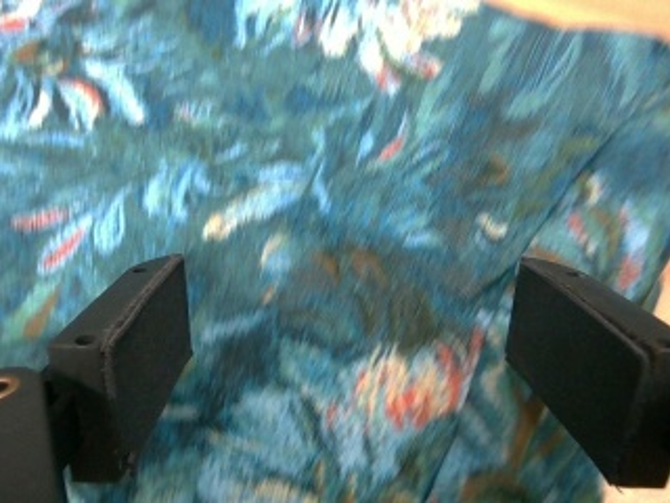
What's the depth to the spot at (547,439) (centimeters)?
It's roughly 8.9 cm from the lens.
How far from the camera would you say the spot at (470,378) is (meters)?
It's roughly 0.104 m from the lens.
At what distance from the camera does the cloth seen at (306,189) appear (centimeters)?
I'd say 13.1 cm.
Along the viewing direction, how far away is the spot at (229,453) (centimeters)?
The spot at (229,453) sits about 9.6 cm away.
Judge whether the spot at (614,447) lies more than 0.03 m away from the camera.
Yes
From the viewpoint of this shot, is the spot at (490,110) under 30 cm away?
Yes
